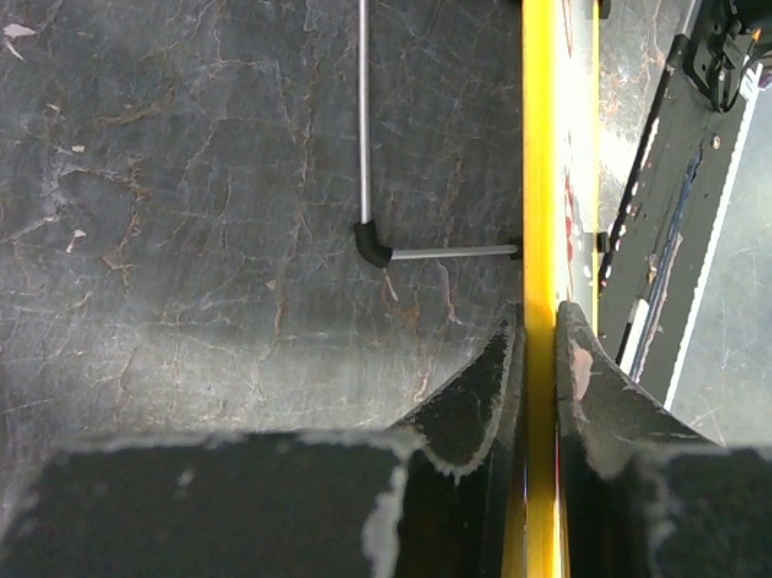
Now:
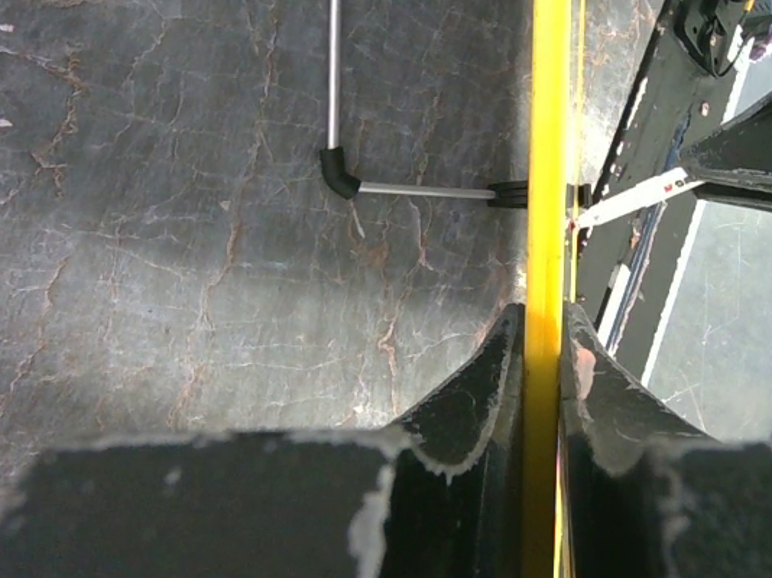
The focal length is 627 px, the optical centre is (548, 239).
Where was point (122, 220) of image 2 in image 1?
[181, 308]
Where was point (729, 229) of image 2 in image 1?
[744, 254]
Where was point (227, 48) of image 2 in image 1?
[268, 141]
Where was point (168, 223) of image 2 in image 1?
[222, 306]
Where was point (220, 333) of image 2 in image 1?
[271, 402]
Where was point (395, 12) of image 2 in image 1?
[418, 87]
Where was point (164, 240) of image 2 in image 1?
[218, 323]
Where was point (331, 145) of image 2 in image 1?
[364, 218]
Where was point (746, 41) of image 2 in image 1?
[754, 69]
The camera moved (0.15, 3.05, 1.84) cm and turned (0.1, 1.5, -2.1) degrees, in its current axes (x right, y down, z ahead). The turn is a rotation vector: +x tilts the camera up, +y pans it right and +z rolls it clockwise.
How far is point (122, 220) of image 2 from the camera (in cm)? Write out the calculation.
In image 1: (181, 308)
Lens distortion: small
With the camera's turn undone = (181, 308) rotated by (-0.1, -1.5, 2.1) degrees = (156, 296)
Disparity in y = 296 - 220 = 76 px
Pixels from centre = 296 - 239 = 57 px
Depth = (focal length * move down - pixels from centre * move ahead) / disparity = (627 * 3.05 - 57 * 1.84) / 76 = (1912.35 - 104.88) / 76 = 1807.47 / 76 = 23.8 cm
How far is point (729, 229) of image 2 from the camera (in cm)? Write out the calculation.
In image 1: (744, 254)
Lens distortion: small
With the camera's turn undone = (744, 254) rotated by (-0.1, -1.5, 2.1) degrees = (725, 262)
Disparity in y = 262 - 229 = 33 px
Pixels from centre = 262 - 239 = 23 px
Depth = (focal length * move down - pixels from centre * move ahead) / disparity = (627 * 3.05 - 23 * 1.84) / 33 = (1912.35 - 42.32) / 33 = 1870.03 / 33 = 56.7 cm
